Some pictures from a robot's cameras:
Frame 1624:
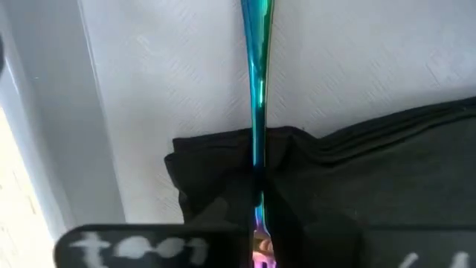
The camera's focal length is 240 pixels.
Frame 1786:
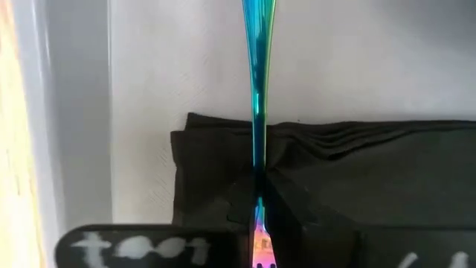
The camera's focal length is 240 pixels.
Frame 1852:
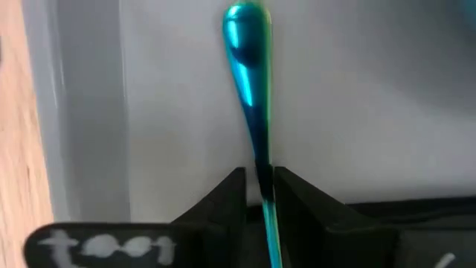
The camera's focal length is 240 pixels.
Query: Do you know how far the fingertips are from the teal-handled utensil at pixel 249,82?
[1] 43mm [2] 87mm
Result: [1]
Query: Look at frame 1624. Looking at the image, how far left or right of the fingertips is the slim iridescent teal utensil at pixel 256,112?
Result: left 3mm
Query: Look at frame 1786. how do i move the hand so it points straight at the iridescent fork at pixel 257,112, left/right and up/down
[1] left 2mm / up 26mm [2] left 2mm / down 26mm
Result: [1]
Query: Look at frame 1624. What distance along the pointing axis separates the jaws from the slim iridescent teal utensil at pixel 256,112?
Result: 8mm
